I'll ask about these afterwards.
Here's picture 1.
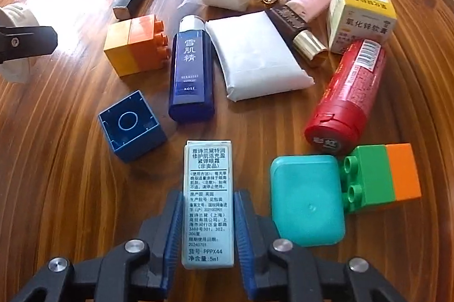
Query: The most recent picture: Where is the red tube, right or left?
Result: Right
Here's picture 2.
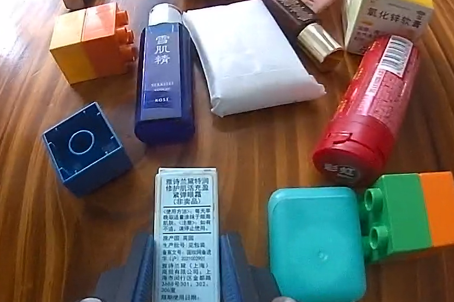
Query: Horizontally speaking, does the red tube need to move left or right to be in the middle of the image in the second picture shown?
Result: Left
